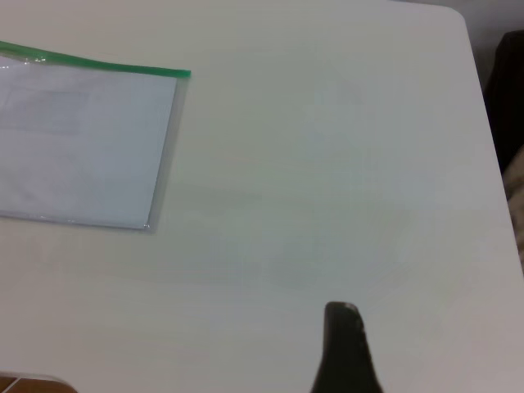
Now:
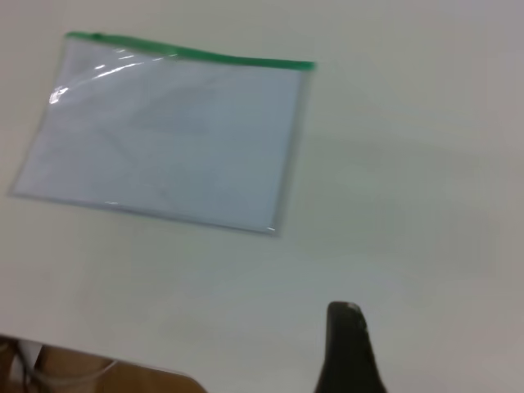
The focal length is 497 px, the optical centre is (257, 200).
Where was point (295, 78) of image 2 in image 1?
[170, 84]
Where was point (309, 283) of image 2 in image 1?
[186, 275]
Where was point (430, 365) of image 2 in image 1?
[301, 343]
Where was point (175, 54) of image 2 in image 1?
[45, 59]
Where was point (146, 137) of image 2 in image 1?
[12, 138]
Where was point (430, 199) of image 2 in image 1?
[297, 193]
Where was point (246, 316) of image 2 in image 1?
[120, 312]
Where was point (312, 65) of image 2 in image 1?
[188, 73]
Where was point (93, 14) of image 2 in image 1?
out of view
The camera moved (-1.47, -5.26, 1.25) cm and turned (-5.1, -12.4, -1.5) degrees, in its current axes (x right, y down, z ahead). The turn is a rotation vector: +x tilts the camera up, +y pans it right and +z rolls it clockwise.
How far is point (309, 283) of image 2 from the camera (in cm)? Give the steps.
Same point in image 1: (186, 275)
Lens distortion: small
Without the rotation = (186, 275) rotated by (5.1, 12.4, 1.5) degrees = (293, 229)
Disparity in y = 229 - 283 = -54 px
Pixels from centre = 229 - 200 = 29 px
Depth = (focal length * move down - pixels from centre * move ahead) / disparity = (497 * (-5.26) - 29 * 1.25) / (-54) = (-2614.22 - 36.25) / (-54) = -2650.47 / (-54) = 49.1 cm
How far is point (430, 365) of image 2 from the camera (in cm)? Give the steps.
Same point in image 1: (301, 343)
Lens distortion: small
Without the rotation = (301, 343) rotated by (5.1, 12.4, 1.5) degrees = (408, 304)
Disparity in y = 304 - 365 = -61 px
Pixels from centre = 304 - 200 = 104 px
Depth = (focal length * move down - pixels from centre * move ahead) / disparity = (497 * (-5.26) - 104 * 1.25) / (-61) = (-2614.22 - 130) / (-61) = -2744.22 / (-61) = 45.0 cm
